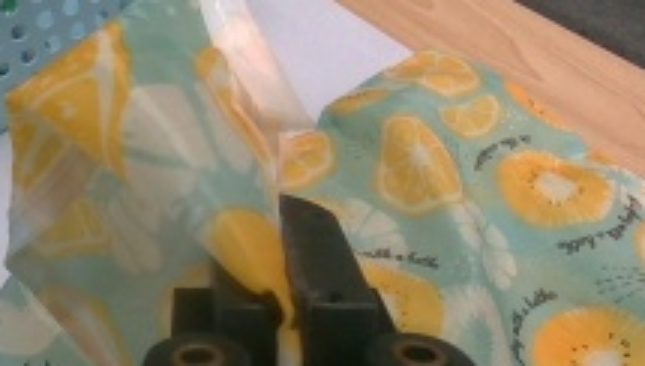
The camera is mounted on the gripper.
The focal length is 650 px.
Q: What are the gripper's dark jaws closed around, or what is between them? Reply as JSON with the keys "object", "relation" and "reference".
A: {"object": "fruit-print material", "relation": "between", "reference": "dark gripper jaws"}
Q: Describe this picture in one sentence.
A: A dark gripper holds part of a thin, pale green material printed with orange and yellow fruit slices, with a white sheet and a light wooden surface behind it.
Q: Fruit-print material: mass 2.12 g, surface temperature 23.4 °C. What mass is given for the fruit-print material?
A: 2.12 g
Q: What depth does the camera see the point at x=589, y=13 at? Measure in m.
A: 1.432 meters
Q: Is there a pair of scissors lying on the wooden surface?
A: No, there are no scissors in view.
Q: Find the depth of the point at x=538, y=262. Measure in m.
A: 0.284 meters
